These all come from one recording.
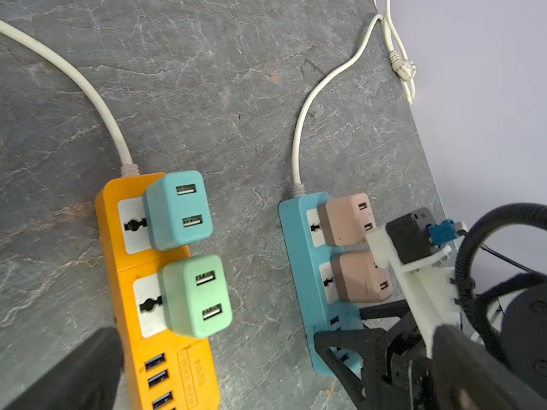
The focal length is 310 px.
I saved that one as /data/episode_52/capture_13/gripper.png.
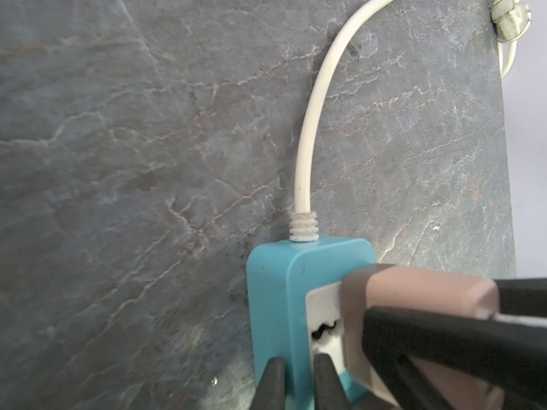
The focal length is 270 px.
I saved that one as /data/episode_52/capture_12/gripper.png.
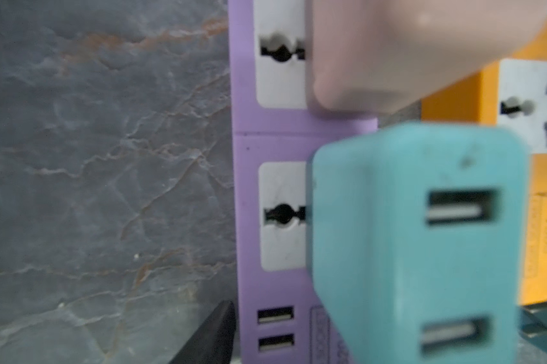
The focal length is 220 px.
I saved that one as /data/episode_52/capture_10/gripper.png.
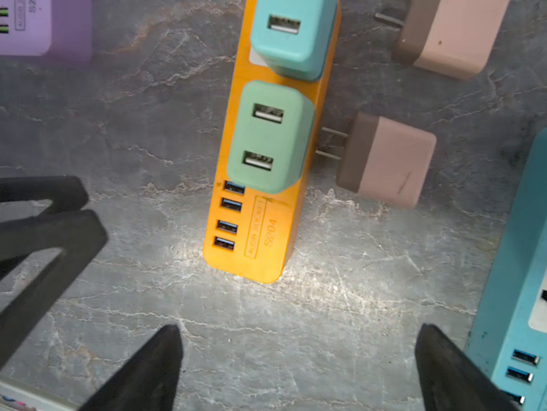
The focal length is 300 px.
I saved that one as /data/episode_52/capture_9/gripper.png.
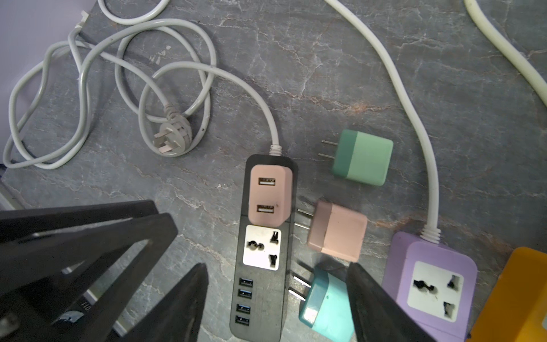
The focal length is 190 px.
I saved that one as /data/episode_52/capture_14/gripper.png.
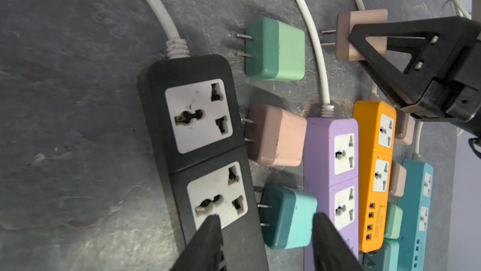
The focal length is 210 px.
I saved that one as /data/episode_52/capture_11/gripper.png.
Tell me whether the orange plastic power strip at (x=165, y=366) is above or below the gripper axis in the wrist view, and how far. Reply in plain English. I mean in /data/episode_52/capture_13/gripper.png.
Moving 4.3 inches down aligns it.
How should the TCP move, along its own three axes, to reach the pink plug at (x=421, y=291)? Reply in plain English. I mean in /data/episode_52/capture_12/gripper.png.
1.6 inches right, 1.3 inches up and 0.1 inches forward to get there.
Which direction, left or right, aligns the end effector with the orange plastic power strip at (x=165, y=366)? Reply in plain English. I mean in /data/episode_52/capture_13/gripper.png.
The orange plastic power strip at (x=165, y=366)? left.
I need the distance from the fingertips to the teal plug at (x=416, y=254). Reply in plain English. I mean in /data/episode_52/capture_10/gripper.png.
Around 3.1 inches to the teal plug at (x=416, y=254).
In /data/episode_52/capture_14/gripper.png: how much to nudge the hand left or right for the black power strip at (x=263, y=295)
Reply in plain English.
Looks like 0.4 inches left.
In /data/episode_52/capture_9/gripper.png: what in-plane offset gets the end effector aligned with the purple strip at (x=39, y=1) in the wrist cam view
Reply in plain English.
It needs 6.0 inches left and 3.5 inches up.
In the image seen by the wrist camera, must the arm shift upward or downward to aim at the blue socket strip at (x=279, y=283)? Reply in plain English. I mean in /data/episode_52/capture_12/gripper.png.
Needs to go up.
